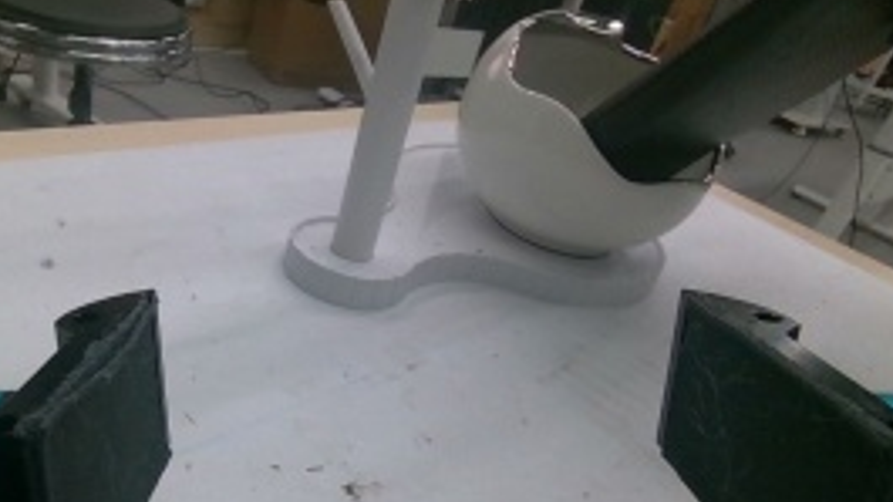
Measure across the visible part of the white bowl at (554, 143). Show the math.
True size ≈ 12.5 cm
Edges: (488, 52), (667, 230)
Apparent size = √((667 − 488)² + (230 − 52)²) = 252 px
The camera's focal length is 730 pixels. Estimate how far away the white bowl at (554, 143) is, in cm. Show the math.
Depth = focal length × true size ÷ apparent size = 730 × 12.5 ÷ 252 = 36.2 cm
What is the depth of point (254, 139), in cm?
45.4
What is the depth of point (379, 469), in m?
0.24
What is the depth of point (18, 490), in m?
0.07
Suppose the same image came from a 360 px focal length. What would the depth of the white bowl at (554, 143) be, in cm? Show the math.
Depth = focal length × true size ÷ apparent size = 360 × 12.5 ÷ 252 = 17.9 cm
